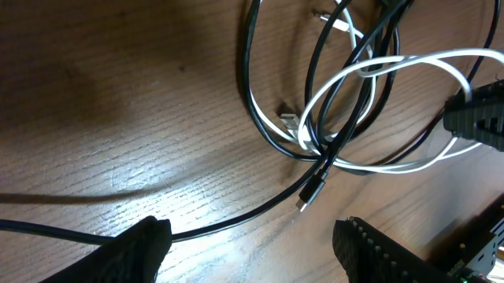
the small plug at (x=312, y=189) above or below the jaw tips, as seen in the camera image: above
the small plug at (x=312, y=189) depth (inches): 6.9
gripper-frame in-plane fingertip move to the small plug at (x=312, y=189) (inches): right 1.6 / down 1.3
